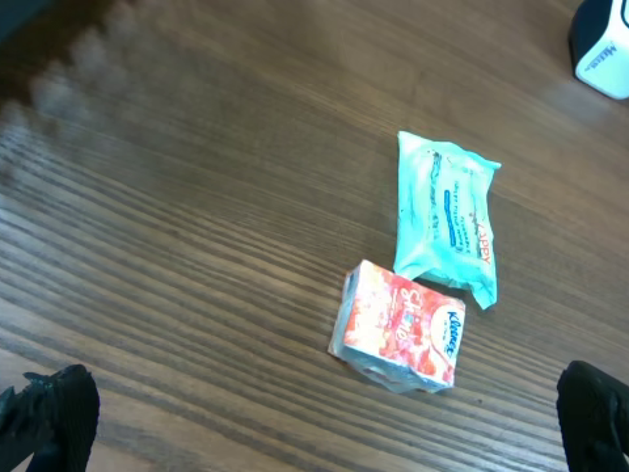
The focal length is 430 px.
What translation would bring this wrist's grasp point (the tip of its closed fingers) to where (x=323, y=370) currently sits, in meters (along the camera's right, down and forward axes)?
(0.001, 0.043, 0.147)

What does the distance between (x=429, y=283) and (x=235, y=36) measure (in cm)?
23.5

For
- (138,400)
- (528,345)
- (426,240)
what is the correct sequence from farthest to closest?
(528,345) → (426,240) → (138,400)

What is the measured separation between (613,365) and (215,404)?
11.97 inches

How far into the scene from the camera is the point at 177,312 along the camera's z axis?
230 mm

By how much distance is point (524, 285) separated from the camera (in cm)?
32.2

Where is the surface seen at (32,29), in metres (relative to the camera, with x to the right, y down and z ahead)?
(-0.174, -0.128, 0.271)

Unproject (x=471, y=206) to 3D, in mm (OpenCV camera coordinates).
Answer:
(112, -21, 297)

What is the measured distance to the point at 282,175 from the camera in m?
0.288

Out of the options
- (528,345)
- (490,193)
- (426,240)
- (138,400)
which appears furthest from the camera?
(490,193)

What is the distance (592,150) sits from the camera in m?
0.435

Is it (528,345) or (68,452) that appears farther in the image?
(528,345)

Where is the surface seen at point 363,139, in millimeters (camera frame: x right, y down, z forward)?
(38, -74, 327)

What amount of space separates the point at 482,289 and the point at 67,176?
261mm

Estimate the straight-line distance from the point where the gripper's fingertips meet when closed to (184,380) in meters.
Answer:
0.146

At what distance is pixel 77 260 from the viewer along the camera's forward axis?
0.736 ft

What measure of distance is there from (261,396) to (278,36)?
272 mm

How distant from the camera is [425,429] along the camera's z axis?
248 millimetres

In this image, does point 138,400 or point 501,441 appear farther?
point 501,441

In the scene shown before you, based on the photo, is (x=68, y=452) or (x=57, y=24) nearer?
(x=68, y=452)

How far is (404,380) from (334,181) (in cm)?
14.0

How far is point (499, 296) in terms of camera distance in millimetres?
308

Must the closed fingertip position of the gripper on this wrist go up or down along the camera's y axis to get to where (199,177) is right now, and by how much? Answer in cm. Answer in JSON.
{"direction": "up", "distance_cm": 7.0}

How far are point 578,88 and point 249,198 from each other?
0.432 m

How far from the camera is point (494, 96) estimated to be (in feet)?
1.353

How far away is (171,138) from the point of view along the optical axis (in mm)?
272

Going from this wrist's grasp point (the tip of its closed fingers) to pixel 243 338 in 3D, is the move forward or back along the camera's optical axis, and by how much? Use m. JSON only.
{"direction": "forward", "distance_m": 0.140}
